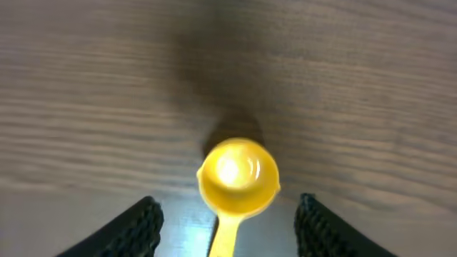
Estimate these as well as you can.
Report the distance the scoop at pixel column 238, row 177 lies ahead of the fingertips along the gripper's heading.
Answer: 9.6cm along the approach axis.
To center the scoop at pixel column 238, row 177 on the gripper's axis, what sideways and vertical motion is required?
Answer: Shift 0.8cm to the right and 5.7cm down.
